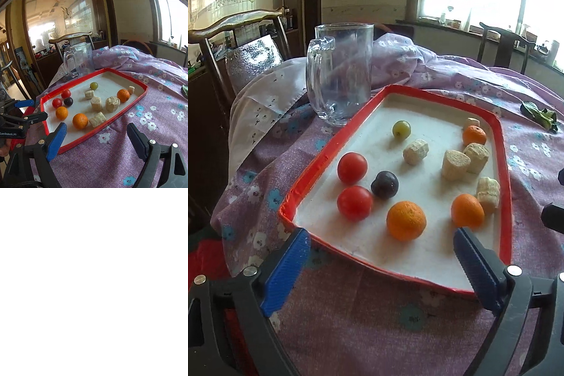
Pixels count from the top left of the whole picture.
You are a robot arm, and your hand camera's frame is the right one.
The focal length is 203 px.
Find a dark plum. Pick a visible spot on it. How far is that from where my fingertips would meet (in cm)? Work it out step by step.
Where the fingertips would meet: at (381, 227), depth ≈ 13.1 cm
Dark plum: at (384, 184), depth ≈ 19.7 cm
Ahead = object depth - fingertip depth = 19.7 - 13.1 = 6.6 cm
Right of the fingertips ≈ 0.3 cm
Down from the fingertips ≈ -2.5 cm
Distance = √(ahead² + right² + down²) = √(6.6² + 0.3² + (-2.5)²) = 7.1 cm
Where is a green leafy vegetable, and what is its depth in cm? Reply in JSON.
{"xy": [540, 115], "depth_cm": 37.9}
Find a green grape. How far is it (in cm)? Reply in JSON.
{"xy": [401, 129], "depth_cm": 26.6}
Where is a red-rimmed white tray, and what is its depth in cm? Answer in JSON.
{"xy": [501, 161], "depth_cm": 23.8}
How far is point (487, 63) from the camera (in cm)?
123.4
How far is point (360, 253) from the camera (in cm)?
16.9
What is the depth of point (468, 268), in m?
0.09
